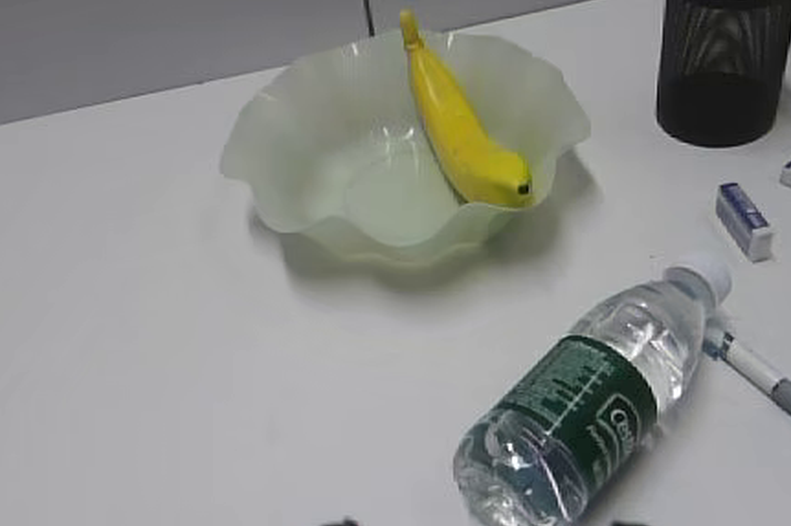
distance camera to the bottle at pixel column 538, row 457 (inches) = 14.4
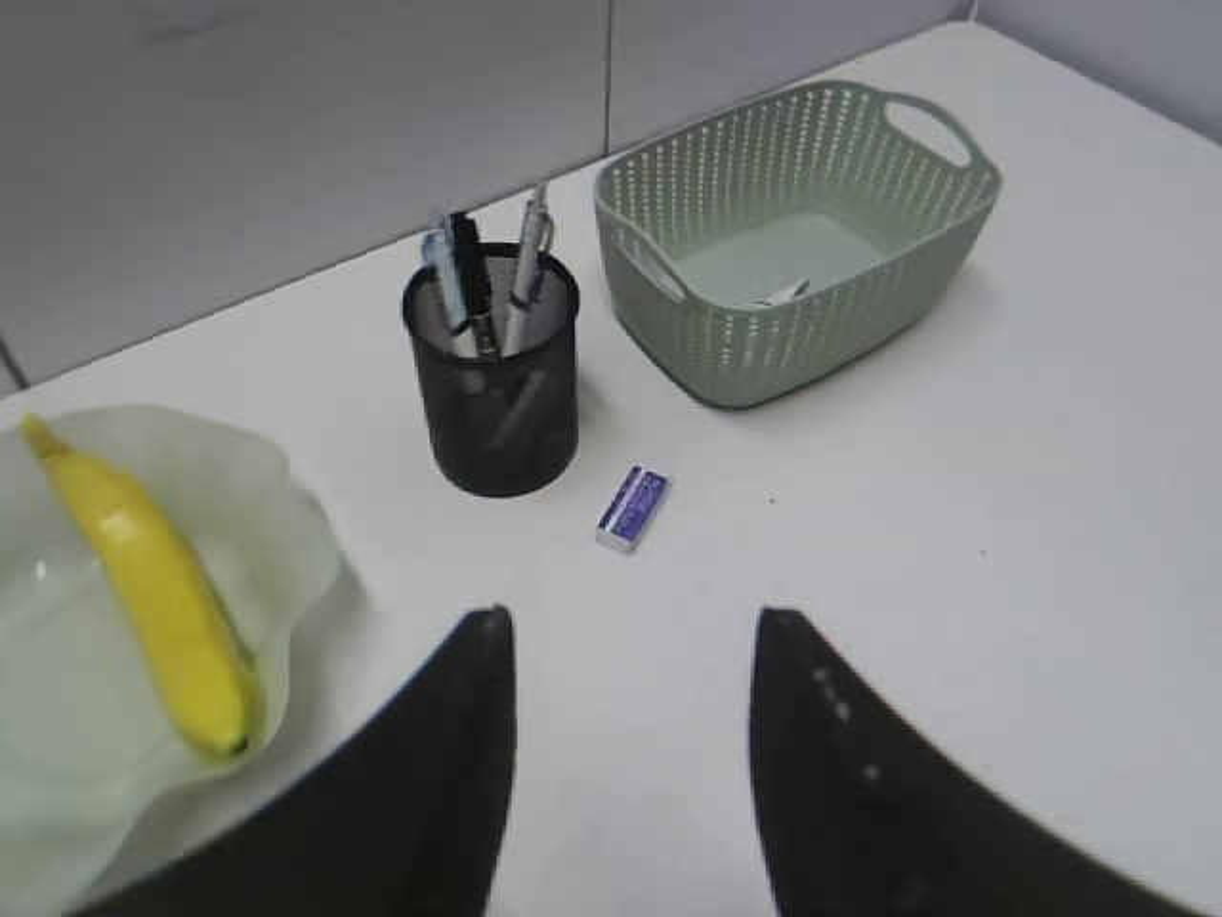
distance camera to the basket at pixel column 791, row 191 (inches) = 24.1
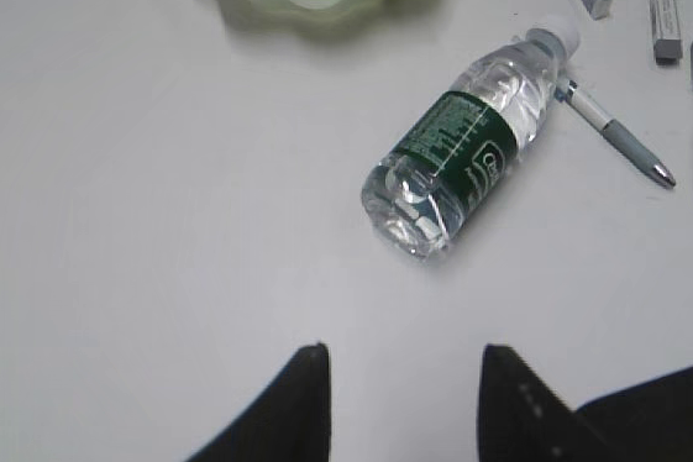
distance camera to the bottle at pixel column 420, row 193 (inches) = 12.7
